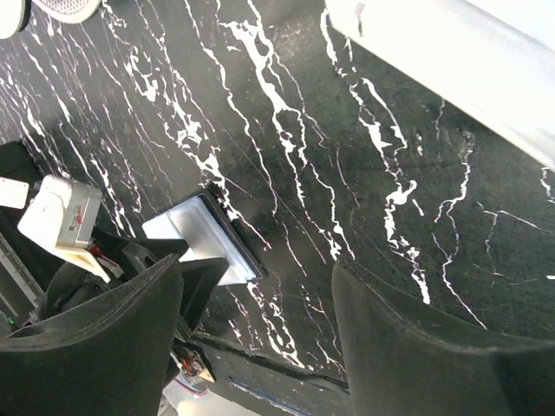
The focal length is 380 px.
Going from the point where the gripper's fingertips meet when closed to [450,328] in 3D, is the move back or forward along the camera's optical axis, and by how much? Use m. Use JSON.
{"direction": "back", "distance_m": 0.071}

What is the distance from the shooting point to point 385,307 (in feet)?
0.303

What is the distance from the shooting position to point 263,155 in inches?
10.96

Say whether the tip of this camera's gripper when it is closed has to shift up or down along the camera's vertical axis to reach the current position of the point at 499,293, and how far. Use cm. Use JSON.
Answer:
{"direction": "down", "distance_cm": 2.8}

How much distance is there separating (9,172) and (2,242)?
11.7 centimetres

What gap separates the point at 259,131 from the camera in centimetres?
26.8

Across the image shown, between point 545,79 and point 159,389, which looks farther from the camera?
point 545,79

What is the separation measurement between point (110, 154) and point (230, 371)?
1.148 ft

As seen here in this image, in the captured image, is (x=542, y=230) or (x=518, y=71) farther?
(x=542, y=230)

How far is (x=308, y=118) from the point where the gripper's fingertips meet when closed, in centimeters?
12.1

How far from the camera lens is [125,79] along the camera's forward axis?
33.5cm

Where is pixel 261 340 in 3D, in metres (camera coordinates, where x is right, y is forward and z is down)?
(-0.019, 0.432, 0.153)

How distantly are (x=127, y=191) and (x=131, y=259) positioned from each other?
0.207m

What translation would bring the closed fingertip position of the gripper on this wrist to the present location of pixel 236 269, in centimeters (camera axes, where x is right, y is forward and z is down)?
(-3.2, 21.4, 3.9)

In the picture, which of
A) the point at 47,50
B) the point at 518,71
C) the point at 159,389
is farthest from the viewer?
the point at 47,50

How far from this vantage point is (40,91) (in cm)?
45.9

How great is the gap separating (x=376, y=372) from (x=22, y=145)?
701 millimetres

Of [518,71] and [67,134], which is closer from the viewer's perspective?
[518,71]

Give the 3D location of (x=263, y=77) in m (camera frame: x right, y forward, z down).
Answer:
(-0.010, 0.242, -0.084)

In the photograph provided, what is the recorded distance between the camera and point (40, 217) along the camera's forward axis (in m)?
0.230

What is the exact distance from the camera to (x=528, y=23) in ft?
0.491

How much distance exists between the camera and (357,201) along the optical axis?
248 millimetres

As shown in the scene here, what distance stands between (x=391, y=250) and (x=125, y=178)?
32.3 centimetres

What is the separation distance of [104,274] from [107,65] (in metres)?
0.199

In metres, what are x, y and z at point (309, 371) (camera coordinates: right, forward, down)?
(0.034, 0.402, 0.175)

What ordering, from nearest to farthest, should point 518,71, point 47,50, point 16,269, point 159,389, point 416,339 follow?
point 416,339, point 159,389, point 518,71, point 47,50, point 16,269

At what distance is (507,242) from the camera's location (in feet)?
0.660
